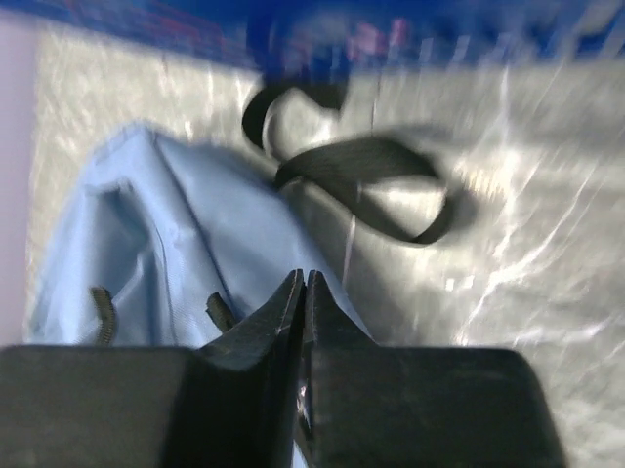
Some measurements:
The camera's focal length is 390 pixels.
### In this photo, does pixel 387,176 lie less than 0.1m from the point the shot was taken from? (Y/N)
N

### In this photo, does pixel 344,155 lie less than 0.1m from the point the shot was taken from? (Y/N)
N

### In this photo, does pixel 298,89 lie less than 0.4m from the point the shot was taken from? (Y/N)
Y

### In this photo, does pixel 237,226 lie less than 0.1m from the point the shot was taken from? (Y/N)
N

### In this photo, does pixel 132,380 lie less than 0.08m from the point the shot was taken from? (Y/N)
Y

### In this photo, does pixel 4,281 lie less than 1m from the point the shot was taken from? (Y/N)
Y

